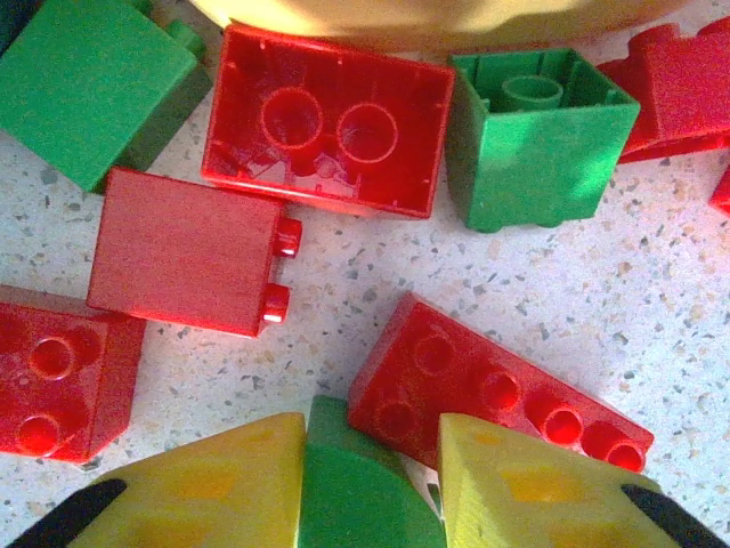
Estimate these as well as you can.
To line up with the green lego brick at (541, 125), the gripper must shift right.
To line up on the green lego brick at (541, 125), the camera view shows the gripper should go up.
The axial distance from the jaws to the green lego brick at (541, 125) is 0.025 m.
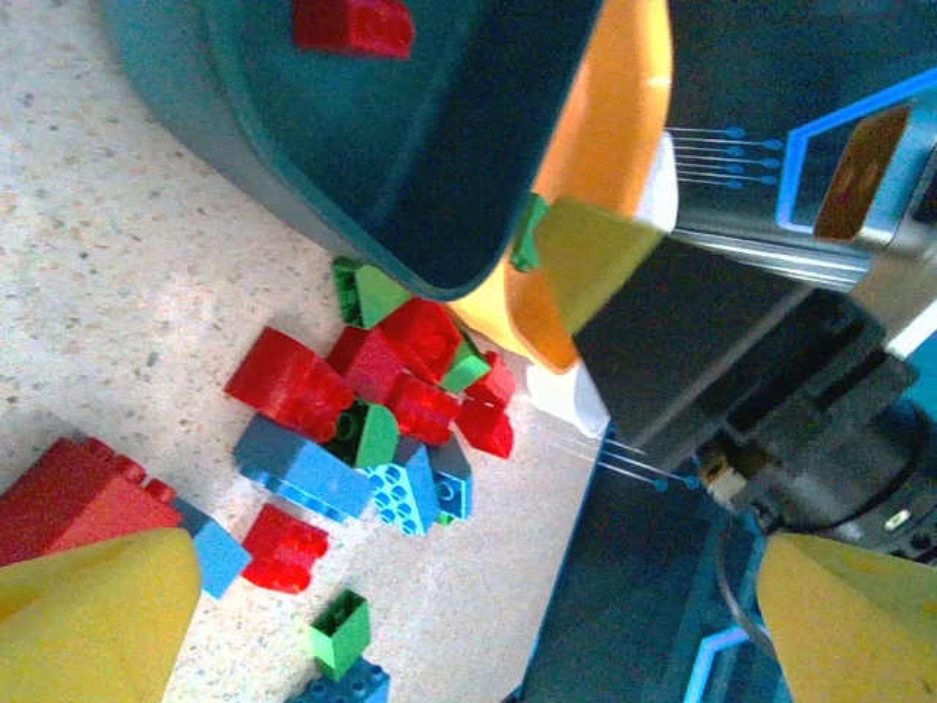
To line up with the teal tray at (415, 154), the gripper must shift left.
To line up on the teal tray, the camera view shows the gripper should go up.
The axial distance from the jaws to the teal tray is 0.216 m.
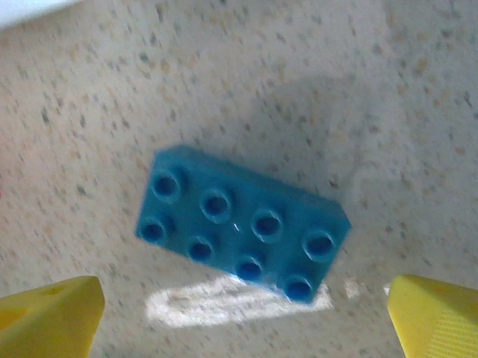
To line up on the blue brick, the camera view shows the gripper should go up.
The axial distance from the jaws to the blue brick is 0.006 m.
